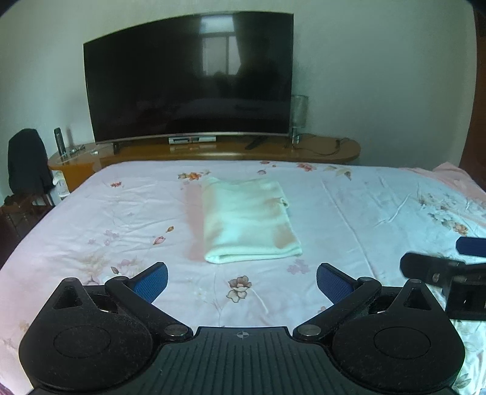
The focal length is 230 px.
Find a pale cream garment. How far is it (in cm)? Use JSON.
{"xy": [247, 220], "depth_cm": 48.3}
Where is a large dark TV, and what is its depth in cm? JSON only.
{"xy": [188, 82], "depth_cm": 105.3}
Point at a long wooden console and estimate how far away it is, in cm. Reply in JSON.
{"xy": [212, 150], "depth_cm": 120.3}
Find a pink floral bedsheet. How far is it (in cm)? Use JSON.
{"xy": [106, 219], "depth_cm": 50.8}
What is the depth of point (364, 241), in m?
0.460
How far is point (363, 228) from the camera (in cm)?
50.0
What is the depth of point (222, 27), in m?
0.877
